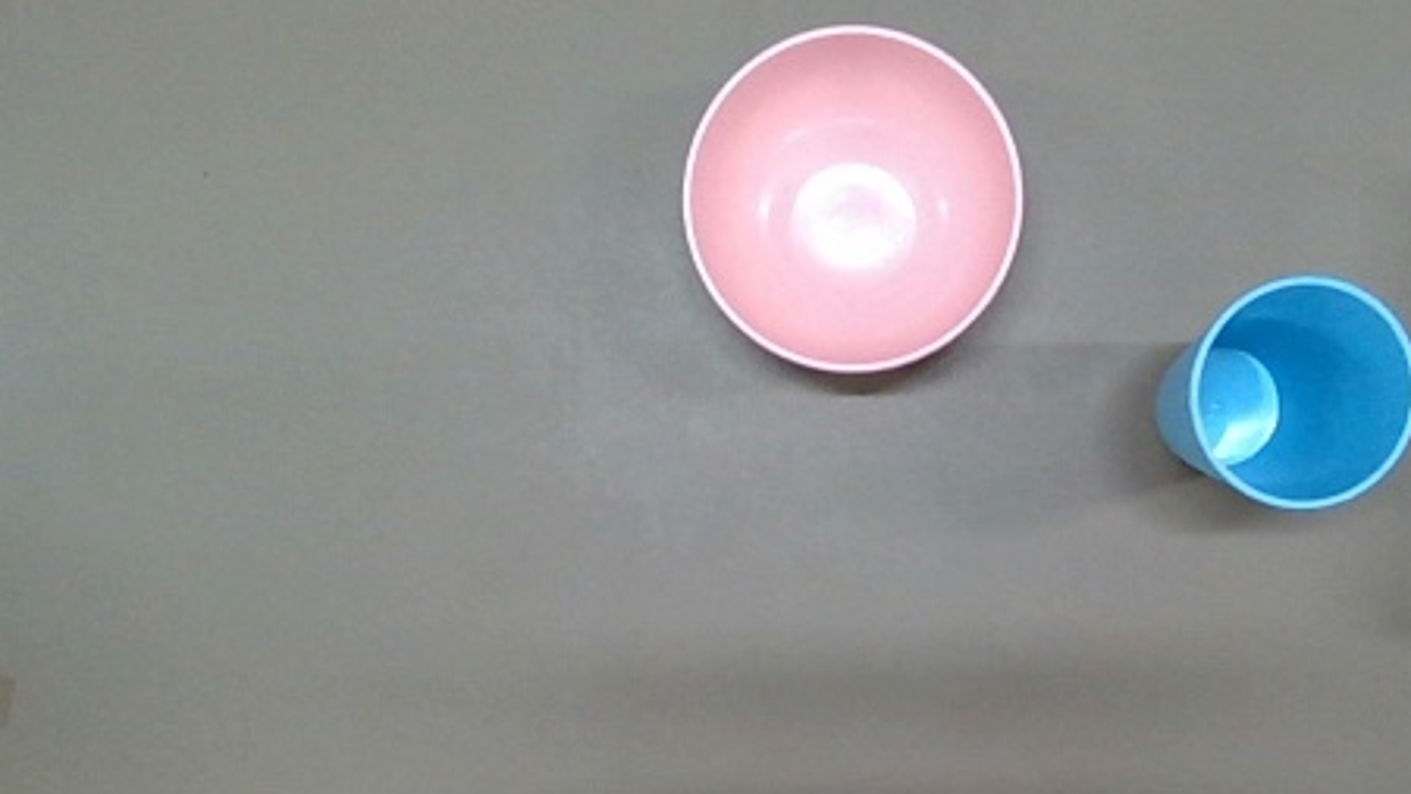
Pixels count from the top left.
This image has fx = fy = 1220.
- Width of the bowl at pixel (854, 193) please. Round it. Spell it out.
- fourteen centimetres
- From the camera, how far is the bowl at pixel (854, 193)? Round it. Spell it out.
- fifty-two centimetres
